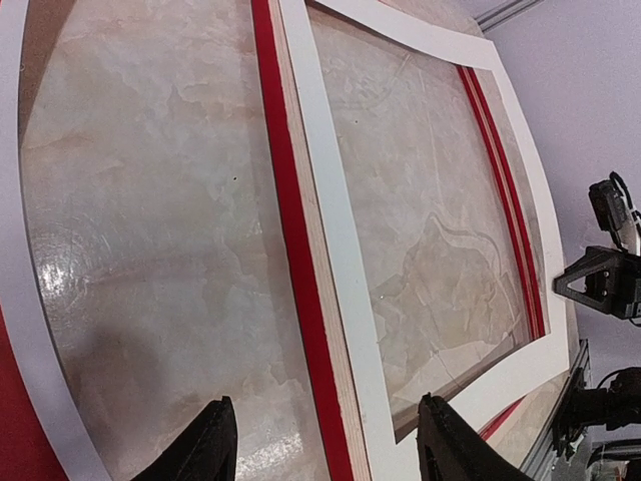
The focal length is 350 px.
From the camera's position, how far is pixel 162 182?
0.490ft

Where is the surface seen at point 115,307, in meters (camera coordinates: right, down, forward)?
(-0.083, 0.027, 0.125)

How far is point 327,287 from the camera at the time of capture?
0.168 meters

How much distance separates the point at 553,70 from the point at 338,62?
612mm

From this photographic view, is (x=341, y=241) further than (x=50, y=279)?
Yes

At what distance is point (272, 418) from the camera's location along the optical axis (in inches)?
6.09

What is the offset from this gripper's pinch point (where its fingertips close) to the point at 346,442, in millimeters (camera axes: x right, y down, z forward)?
(11, 50, 63)

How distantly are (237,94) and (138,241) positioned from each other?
0.101 metres

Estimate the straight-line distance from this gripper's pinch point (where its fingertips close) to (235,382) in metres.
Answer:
0.069

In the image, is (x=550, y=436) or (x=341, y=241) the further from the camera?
(x=550, y=436)

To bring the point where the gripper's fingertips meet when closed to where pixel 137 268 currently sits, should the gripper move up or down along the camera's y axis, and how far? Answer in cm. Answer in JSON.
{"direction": "up", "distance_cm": 4.0}

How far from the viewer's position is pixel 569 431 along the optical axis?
390 millimetres

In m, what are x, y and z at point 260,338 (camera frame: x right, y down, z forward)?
(-0.029, 0.046, 0.162)

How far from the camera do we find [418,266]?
0.817 ft

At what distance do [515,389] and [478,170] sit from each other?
23.3 cm

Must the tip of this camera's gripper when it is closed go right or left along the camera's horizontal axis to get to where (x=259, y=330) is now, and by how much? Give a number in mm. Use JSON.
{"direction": "left", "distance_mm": 30}

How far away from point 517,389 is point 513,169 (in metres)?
0.254

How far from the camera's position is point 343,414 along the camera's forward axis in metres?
0.157

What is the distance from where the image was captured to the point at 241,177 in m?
0.176

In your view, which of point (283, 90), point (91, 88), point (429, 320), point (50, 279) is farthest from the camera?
point (429, 320)

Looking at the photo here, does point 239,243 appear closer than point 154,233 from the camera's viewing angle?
No

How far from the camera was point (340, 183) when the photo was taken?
8.08 inches

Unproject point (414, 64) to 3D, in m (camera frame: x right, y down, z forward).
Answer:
(0.097, -0.185, 0.332)

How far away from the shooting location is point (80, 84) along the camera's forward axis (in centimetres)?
13.0

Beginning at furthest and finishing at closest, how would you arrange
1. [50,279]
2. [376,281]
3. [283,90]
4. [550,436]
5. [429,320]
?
[550,436] > [429,320] > [376,281] > [283,90] > [50,279]

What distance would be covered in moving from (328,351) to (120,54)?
0.184 metres

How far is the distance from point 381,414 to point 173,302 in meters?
0.126
